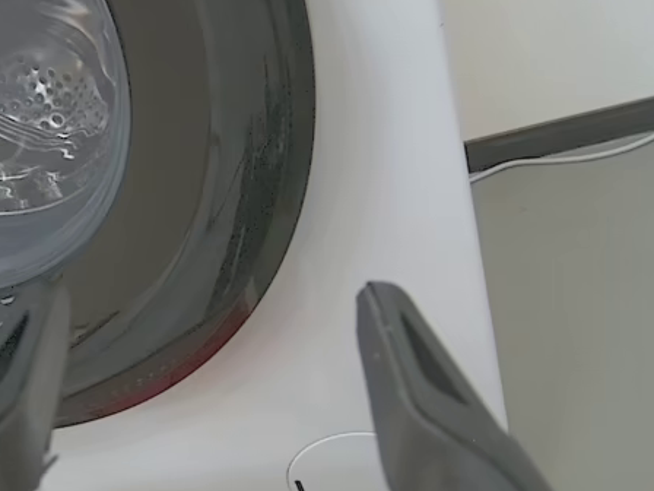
Q: Tell me: the surface at (181, 231) or the surface at (130, 477), which is nearer the camera? Tell me briefly.
A: The nearer one is the surface at (181, 231).
Q: distance camera the surface at (622, 424)
Tell me briefly.
A: Approximately 65.1cm.
Q: Check which of the surface at (632, 221) and the surface at (619, 485) is farther from the camera. Tell me briefly.
A: The surface at (632, 221), I'd say.
Q: Now find how far the surface at (181, 231) is from the surface at (619, 485). Tell me briefly.
A: About 42.4cm apart.
Q: What depth does the camera see the surface at (422, 126) at? Tell me briefly.
A: 37.9cm from the camera.
Q: please estimate depth for the surface at (60, 105)
Tell me briefly.
A: I'd estimate 39.1cm.
